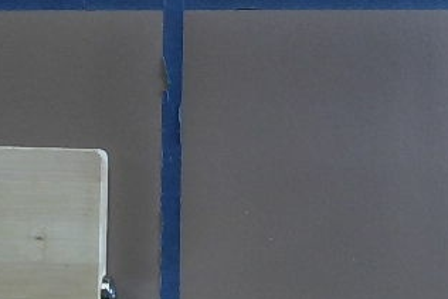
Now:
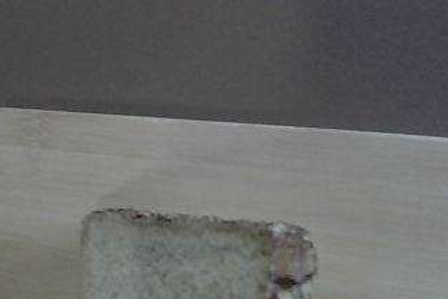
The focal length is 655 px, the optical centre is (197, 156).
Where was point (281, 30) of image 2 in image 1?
out of view
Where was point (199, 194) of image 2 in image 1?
out of view
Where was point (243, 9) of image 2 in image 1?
out of view
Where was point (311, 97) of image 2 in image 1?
out of view
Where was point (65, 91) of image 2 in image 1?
out of view
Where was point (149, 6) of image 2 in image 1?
out of view
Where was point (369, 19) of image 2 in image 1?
out of view
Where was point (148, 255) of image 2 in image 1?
out of view
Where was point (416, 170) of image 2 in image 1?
out of view
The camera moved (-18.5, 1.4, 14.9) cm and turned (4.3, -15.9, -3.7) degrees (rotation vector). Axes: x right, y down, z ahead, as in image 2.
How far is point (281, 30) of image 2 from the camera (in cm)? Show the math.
Match in image 1: out of view, so can't triangulate
Depth by eye ≈ 25.1 cm
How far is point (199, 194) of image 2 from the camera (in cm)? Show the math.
Match in image 1: out of view, so can't triangulate
Depth by eye ≈ 24.2 cm
